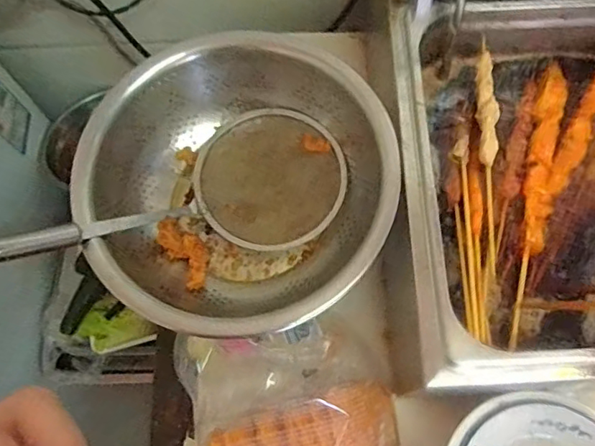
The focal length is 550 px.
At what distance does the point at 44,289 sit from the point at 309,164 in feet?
1.576

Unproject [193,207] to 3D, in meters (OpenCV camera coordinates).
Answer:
(-0.096, -0.014, 0.518)

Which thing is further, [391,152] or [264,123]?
[264,123]

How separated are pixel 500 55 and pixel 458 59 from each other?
4.5 centimetres

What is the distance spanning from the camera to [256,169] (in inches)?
21.11

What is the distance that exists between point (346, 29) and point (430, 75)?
0.717 feet

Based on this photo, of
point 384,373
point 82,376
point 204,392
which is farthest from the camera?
point 82,376

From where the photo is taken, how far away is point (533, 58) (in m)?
0.549

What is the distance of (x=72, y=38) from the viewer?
776mm

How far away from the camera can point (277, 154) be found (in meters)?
0.537

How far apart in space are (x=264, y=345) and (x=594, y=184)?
1.132 ft

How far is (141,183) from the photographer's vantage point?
0.527m

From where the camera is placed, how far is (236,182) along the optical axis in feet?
1.747

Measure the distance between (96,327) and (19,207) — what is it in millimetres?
205

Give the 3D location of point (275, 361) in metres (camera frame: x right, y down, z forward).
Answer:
(-0.020, 0.130, 0.507)

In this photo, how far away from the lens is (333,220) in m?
0.509

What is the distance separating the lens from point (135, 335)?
0.730 metres

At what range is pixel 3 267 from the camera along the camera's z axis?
2.391 ft

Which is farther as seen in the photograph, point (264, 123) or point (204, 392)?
point (264, 123)

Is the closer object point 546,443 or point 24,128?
point 546,443

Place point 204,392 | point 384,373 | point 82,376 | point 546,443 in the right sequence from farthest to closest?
1. point 82,376
2. point 384,373
3. point 204,392
4. point 546,443

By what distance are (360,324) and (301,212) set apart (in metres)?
0.135

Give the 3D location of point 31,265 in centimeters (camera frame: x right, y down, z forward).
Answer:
(-36.1, 6.0, 76.6)
